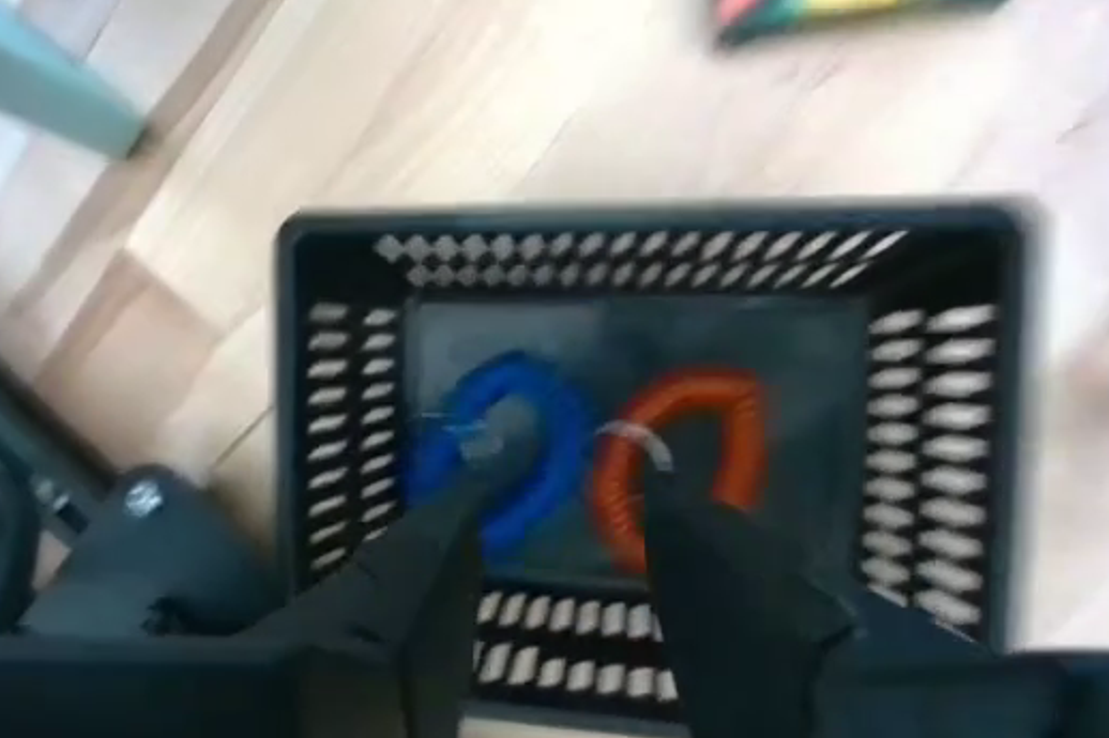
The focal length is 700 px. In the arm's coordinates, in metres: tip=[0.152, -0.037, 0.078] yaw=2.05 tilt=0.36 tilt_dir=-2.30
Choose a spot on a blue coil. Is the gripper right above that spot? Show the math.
Blue coil: pixel (512, 375)
Going straight down, the gripper lands at: (575, 446)
Offset right in the picture ≈ -0.019 m
Offset up in the picture ≈ 0.020 m
Picture right, in the arm's axes = (cos(yaw), sin(yaw)) = (cos(2.05), sin(2.05)) = (-0.461, 0.887)
Picture up, in the arm's axes = (-sin(yaw), cos(yaw)) = (-0.887, -0.461)
Move = offset right * picture right + offset up * picture up = -0.019 * (-0.461, 0.887) + 0.020 * (-0.887, -0.461) = (-0.009, -0.026) m
New position = tip + move = (0.152, -0.037) + (-0.009, -0.026) = (0.143, -0.063) m
Distance to move = sqrt((-0.009)^2 + (-0.026)^2) = 0.028 m
Lined up (within 0.02 m)? 0.028 >= 0.02, so no
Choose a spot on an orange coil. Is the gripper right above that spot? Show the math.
Orange coil: pixel (720, 390)
Going straight down, the gripper lands at: (575, 446)
Offset right in the picture ≈ 0.039 m
Offset up in the picture ≈ 0.016 m
Picture right, in the arm's axes = (cos(yaw), sin(yaw)) = (cos(2.05), sin(2.05)) = (-0.461, 0.887)
Picture up, in the arm's axes = (-sin(yaw), cos(yaw)) = (-0.887, -0.461)
Move = offset right * picture right + offset up * picture up = 0.039 * (-0.461, 0.887) + 0.016 * (-0.887, -0.461) = (-0.032, 0.027) m
New position = tip + move = (0.152, -0.037) + (-0.032, 0.027) = (0.120, -0.010) m
Distance to move = sqrt((-0.032)^2 + 0.027^2) = 0.042 m
Lined up (within 0.02 m)? 0.042 >= 0.02, so no
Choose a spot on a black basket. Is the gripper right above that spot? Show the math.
Black basket: pixel (855, 300)
Going straight down, the gripper lands at: (575, 446)
Offset right in the picture ≈ 0.076 m
Offset up in the picture ≈ 0.040 m
Picture right, in the arm's axes = (cos(yaw), sin(yaw)) = (cos(2.05), sin(2.05)) = (-0.461, 0.887)
Picture up, in the arm's axes = (-sin(yaw), cos(yaw)) = (-0.887, -0.461)
Move = offset right * picture right + offset up * picture up = 0.076 * (-0.461, 0.887) + 0.040 * (-0.887, -0.461) = (-0.071, 0.049) m
New position = tip + move = (0.152, -0.037) + (-0.071, 0.049) = (0.081, 0.012) m
Distance to move = sqrt((-0.071)^2 + 0.049^2) = 0.086 m
Lined up (within 0.02 m)? 0.086 >= 0.02, so no
